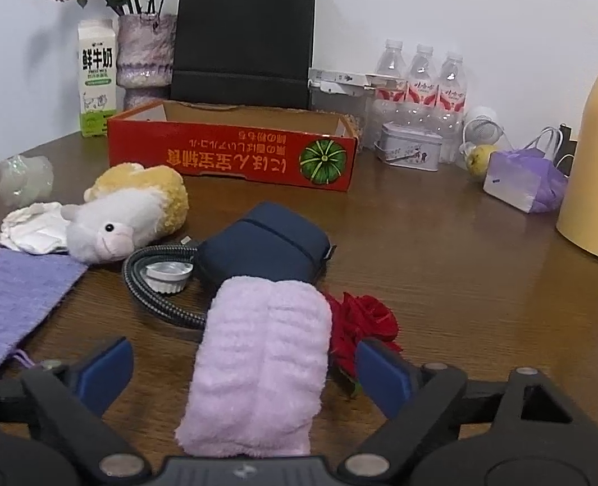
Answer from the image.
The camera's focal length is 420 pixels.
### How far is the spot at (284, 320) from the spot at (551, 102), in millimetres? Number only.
878

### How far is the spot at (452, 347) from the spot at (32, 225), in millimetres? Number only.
360

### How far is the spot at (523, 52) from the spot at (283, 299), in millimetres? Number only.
840

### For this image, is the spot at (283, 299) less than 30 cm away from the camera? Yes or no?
yes

